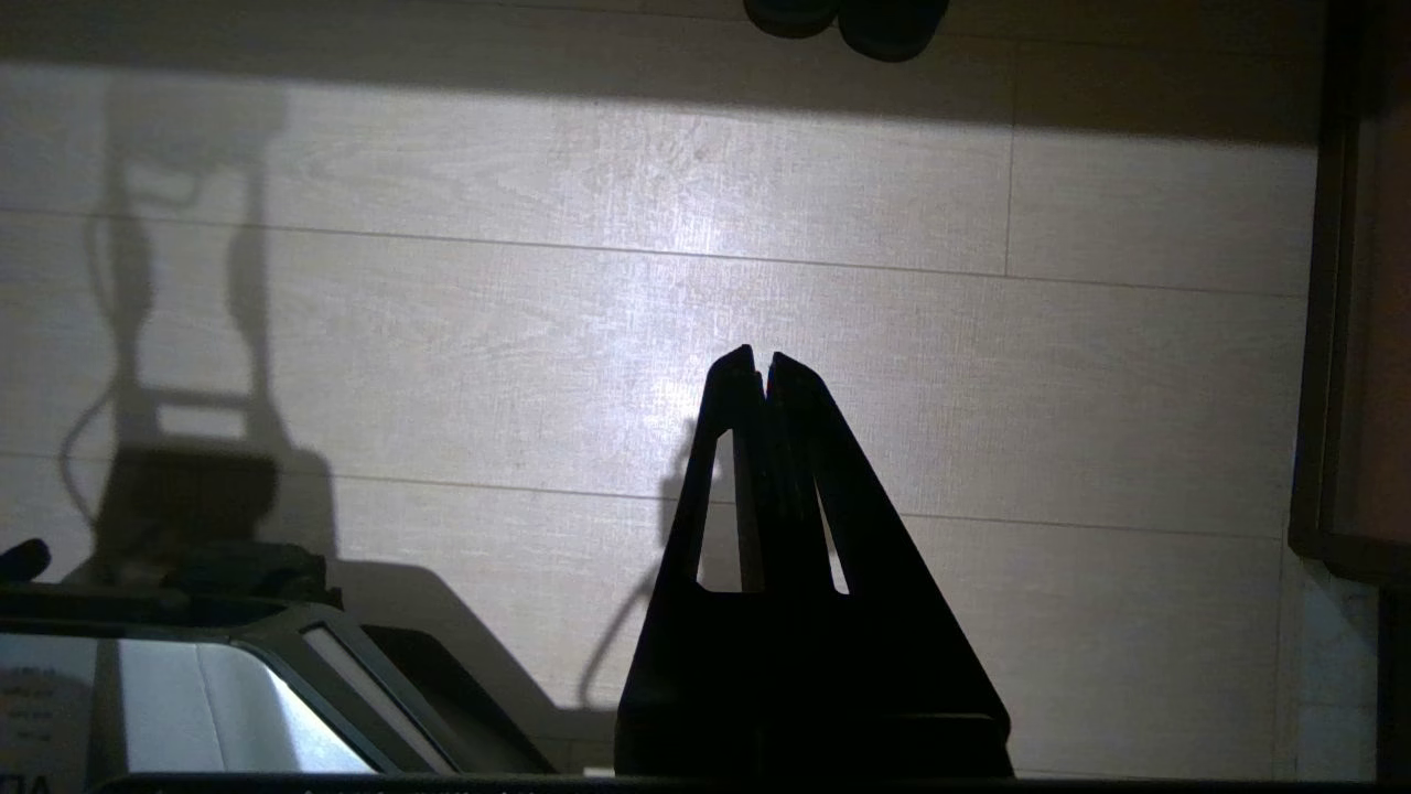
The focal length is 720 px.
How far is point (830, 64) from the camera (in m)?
0.571
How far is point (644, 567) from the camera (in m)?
0.563
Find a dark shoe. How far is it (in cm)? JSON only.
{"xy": [898, 34], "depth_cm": 55.4}
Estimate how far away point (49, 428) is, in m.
0.563
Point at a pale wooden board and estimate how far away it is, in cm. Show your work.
Location: (492, 365)
Opposite edges: (140, 342), (1294, 417)
Span in the image = sqrt((1294 - 140)^2 + (417 - 342)^2) = 1156 px
True span: about 92.5 cm
Distance from the camera = focal length * true span / span in the image = 720 * 92.5 / 1156 = 57.6 cm
